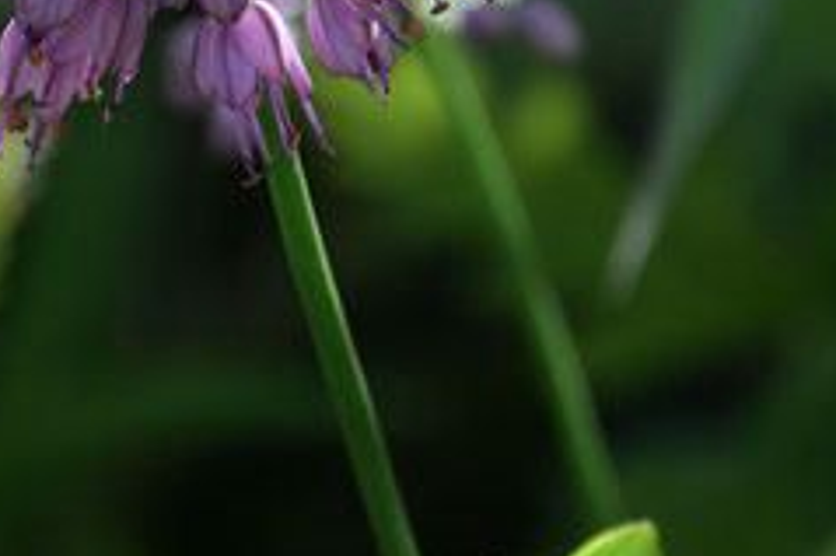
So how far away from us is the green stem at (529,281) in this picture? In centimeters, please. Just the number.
23.4
